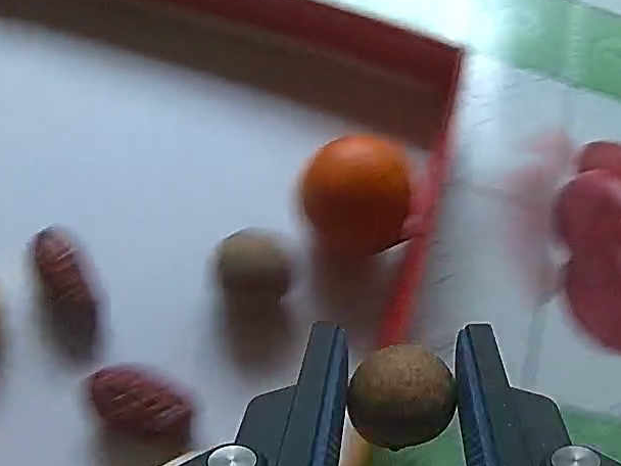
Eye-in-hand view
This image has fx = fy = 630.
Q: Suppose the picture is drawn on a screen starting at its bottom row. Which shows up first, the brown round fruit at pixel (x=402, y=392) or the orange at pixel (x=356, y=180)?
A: The brown round fruit.
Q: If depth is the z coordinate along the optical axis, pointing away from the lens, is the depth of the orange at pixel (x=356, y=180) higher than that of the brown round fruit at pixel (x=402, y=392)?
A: Yes.
